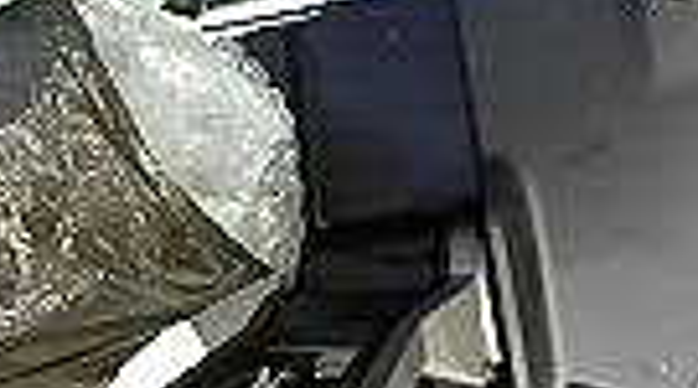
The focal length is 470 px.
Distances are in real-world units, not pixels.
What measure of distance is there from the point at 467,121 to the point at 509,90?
4.8cm

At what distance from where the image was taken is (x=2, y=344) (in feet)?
0.753

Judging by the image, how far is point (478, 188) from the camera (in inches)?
17.10

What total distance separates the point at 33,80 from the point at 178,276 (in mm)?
125

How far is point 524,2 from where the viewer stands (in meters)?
0.388

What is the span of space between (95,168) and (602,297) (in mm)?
380

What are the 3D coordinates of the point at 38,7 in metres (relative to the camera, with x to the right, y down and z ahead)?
(-0.156, -0.094, 0.232)

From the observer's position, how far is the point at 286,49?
53.2 cm

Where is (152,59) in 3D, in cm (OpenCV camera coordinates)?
(-11.4, -7.8, 26.9)

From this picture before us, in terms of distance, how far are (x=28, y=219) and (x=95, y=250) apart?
0.033 meters

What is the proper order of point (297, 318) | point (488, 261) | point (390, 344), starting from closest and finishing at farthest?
point (390, 344)
point (297, 318)
point (488, 261)

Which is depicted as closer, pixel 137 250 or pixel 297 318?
pixel 137 250

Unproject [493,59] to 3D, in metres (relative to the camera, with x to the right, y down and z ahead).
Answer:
(0.126, -0.117, 0.402)

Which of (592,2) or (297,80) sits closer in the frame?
(592,2)

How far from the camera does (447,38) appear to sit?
17.23 inches

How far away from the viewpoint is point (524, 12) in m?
0.389

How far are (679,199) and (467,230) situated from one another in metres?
0.166

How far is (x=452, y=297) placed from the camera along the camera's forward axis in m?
0.311

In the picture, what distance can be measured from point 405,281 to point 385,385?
134mm

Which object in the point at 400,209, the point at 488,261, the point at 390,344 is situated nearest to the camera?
the point at 390,344

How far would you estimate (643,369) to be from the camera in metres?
0.379

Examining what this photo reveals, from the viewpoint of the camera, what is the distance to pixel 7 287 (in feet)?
0.734
